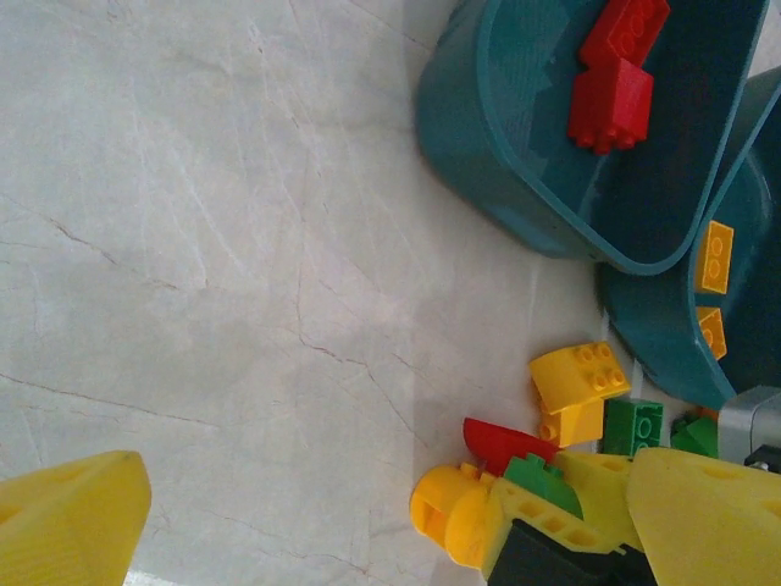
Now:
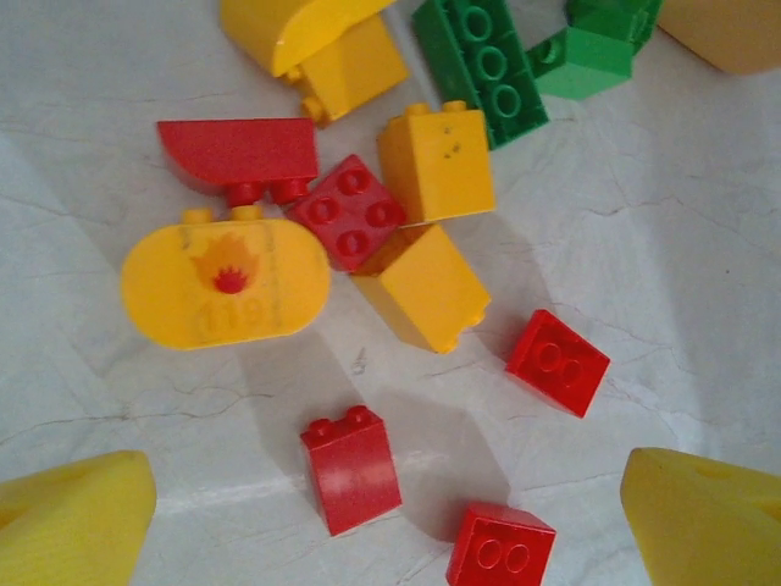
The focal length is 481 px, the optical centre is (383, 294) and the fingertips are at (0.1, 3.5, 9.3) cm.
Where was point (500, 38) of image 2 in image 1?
[651, 439]
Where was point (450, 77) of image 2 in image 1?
[617, 445]
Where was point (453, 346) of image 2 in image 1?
out of view
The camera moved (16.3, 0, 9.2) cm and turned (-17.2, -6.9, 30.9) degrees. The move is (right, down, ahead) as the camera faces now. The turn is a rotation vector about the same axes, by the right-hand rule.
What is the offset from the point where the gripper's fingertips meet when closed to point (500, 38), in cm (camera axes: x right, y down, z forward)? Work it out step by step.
Same point in image 1: (651, 439)
Lens distortion: small
Without the rotation = (651, 439) rotated by (17.2, 6.9, -30.9) degrees = (732, 117)
Disparity in x = 732 − 500 = 232 px
Pixels from centre = 732 − 383 = 349 px
Depth = (focal length × move right − pixels from centre × move ahead) / disparity = (481 × 16.3 − 349 × 9.2) / 232 = (7840.3 − 3210.8) / 232 = 4629.5 / 232 = 20.0 cm
Right of the camera ≈ 4.9 cm
Down from the camera ≈ -10.8 cm
From the fingertips = (right, down, depth) − fingertips = (4.9, -10.8, 20.0) − (0.1, 3.5, 9.3) = (4.8, -14.3, 10.7) cm
Between the fingers? no
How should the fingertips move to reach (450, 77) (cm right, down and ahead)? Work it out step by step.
Same point in image 1: (617, 445)
Lens distortion: small
Without the rotation = (617, 445) rotated by (17.2, 6.9, -30.9) degrees = (698, 143)
Disparity in x = 698 − 450 = 248 px
Pixels from centre = 698 − 383 = 315 px
Depth = (focal length × move right − pixels from centre × move ahead) / disparity = (481 × 16.3 − 315 × 9.2) / 248 = (7840.3 − 2898) / 248 = 4942.3 / 248 = 19.9 cm
Right of the camera = (x − centre x) × depth / focal length = (450 − 383) × 19.9 / 481 = 2.8 cm
Down from the camera = (y − centre y) × depth / focal length = (77 − 294) × 19.9 / 481 = -9.0 cm
From the fingertips = (right, down, depth) − fingertips = (2.8, -9.0, 19.9) − (0.1, 3.5, 9.3) = (2.7, -12.5, 10.6) cm
Between the fingers? no
